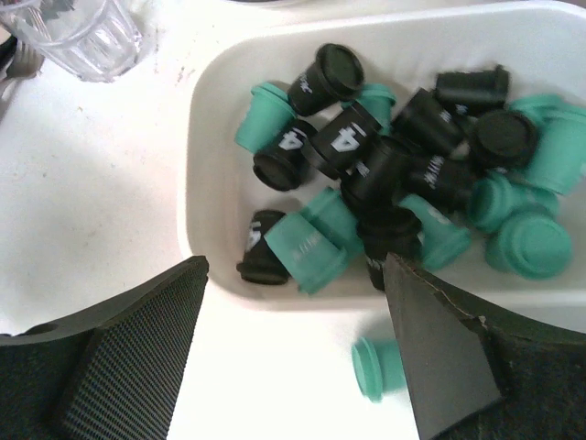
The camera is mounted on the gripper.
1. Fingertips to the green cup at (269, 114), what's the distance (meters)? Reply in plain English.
From the end effector fingertips to the green cup at (269, 114) it is 0.123 meters.
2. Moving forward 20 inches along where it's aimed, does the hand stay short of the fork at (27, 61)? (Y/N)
N
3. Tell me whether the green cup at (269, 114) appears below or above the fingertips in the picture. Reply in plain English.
The green cup at (269, 114) appears above the fingertips in the picture.
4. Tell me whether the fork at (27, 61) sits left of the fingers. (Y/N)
Y
